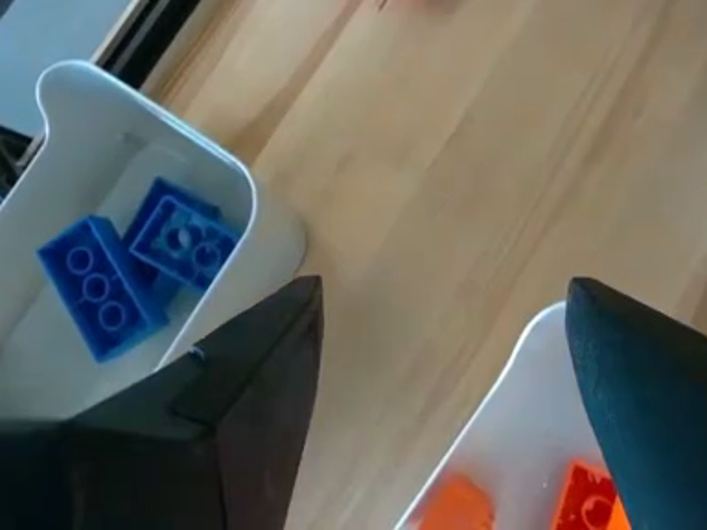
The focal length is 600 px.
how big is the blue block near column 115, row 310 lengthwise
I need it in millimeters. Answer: 67 millimeters
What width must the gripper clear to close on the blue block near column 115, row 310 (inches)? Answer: 1.5 inches
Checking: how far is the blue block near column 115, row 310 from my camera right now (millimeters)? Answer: 292 millimeters
